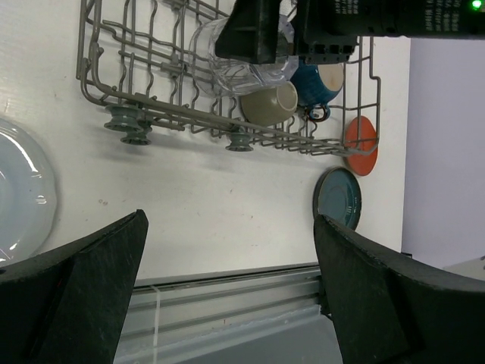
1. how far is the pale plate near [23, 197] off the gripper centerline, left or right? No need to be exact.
About 18cm to the left.
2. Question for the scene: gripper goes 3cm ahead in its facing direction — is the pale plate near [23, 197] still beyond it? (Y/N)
Y
